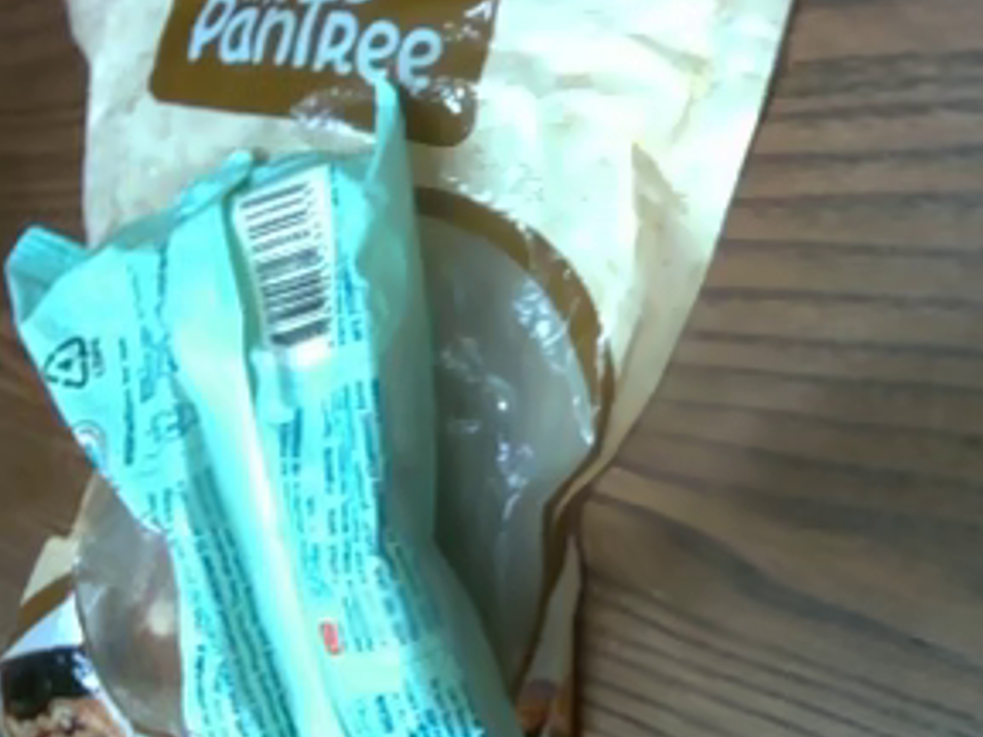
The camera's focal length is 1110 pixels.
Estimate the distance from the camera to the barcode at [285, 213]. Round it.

Around 17 centimetres.

